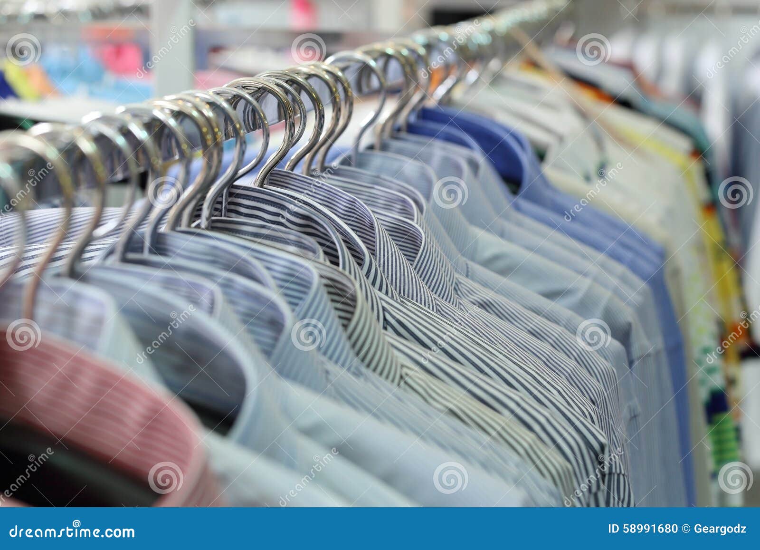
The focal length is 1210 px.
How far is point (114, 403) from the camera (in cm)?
66.3
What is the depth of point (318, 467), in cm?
69.7
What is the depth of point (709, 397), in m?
1.356
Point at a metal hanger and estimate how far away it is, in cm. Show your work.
Pixel: (96, 168)
Opposite edges: (70, 125), (73, 276)
Size in the image = √((73 − 70)² + (276 − 125)²) = 151 px
True size ≈ 8.6 cm
Depth = focal length × true size / size in the image = 1210 × 8.6 / 151 = 68.9 cm
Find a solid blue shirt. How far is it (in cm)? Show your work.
Pixel: (577, 229)
Opposite edges: (444, 107), (693, 503)
Size in the image = √((693 − 444)² + (503 − 107)²) = 468 px
True size ≈ 45.5 cm
Depth = focal length × true size / size in the image = 1210 × 45.5 / 468 = 117.6 cm
